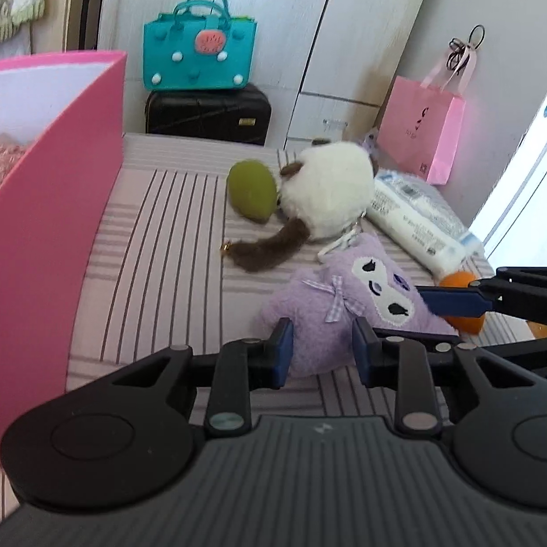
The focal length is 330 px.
gripper aperture needed for the green soft egg seen at [251, 183]? I need it in cm. Leave out the unit.

4.1

Is the teal bag seen at [190, 51] farther from the camera than the pink paper bag seen at [420, 127], or is it the other way around?

pink paper bag

What's the depth to the green soft egg seen at [251, 183]? I need it in cm. Leave out the unit.

25.7

Depth check: which is nearer the camera, the black suitcase seen at [236, 115] or the purple plush seen at [359, 281]?

purple plush

